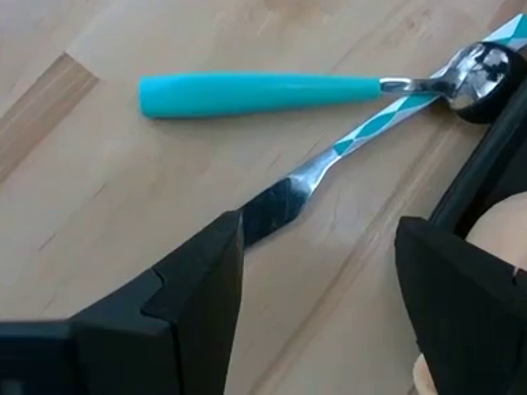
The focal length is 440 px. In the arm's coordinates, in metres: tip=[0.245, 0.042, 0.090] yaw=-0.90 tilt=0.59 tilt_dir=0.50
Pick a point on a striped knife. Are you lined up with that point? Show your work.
Striped knife: pixel (283, 200)
Where the gripper would land: (281, 243)
Gap right in the image: about 0.001 m
Gap up in the image: about 0.019 m
Image right, in the arm's axes = (cos(yaw), sin(yaw)) = (cos(-0.90), sin(-0.90)) = (0.622, -0.783)
Image up, in the arm's axes = (-sin(yaw), cos(yaw)) = (0.783, 0.622)
Move = gap right * image right + gap up * image up = 0.001 * (0.622, -0.783) + 0.019 * (0.783, 0.622) = (0.015, 0.011) m
New position = tip + move = (0.245, 0.042) + (0.015, 0.011) = (0.260, 0.053) m
Distance to move = sqrt(0.015^2 + 0.011^2) = 0.019 m
Lined up (within 0.02 m)? 0.019 < 0.02, so yes
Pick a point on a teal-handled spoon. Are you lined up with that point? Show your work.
Teal-handled spoon: pixel (264, 94)
Where the gripper would land: (281, 243)
Gap right in the image: about -0.008 m
Gap up in the image: about 0.067 m
Image right, in the arm's axes = (cos(yaw), sin(yaw)) = (cos(-0.90), sin(-0.90)) = (0.622, -0.783)
Image up, in the arm's axes = (-sin(yaw), cos(yaw)) = (0.783, 0.622)
Move = gap right * image right + gap up * image up = -0.008 * (0.622, -0.783) + 0.067 * (0.783, 0.622) = (0.047, 0.048) m
New position = tip + move = (0.245, 0.042) + (0.047, 0.048) = (0.292, 0.090) m
Distance to move = sqrt(0.047^2 + 0.048^2) = 0.067 m
Lined up (within 0.02 m)? 0.067 >= 0.02, so no
